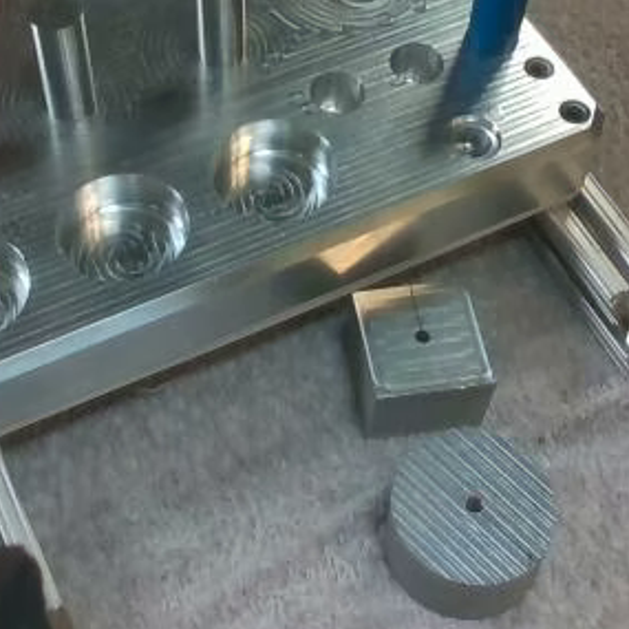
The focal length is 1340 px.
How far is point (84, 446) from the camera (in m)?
0.434
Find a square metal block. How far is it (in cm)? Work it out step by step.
Location: (424, 378)
Opposite edges: (354, 366), (485, 349)
Apparent span = sqrt((485 - 354)**2 + (366 - 349)**2) = 132 px
Actual span ~ 4.2 cm
Depth = focal length * actual span / apparent span = 1340 * 4.2 / 132 = 42.6 cm
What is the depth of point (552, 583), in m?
0.414
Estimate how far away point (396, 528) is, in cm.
39.3
